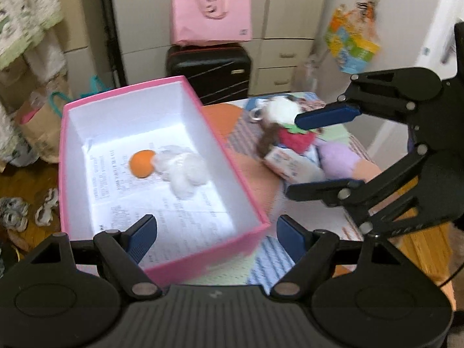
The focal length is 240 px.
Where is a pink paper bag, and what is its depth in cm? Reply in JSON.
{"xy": [208, 13], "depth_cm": 83.6}
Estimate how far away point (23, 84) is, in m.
0.93
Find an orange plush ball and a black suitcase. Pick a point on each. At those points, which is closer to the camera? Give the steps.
Orange plush ball: at (140, 164), depth ≈ 36.1 cm
Black suitcase: at (217, 72), depth ≈ 93.9 cm
Comparison: 36.1 < 93.9
Answer: orange plush ball
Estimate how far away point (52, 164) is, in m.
1.17
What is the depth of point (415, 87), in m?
0.12
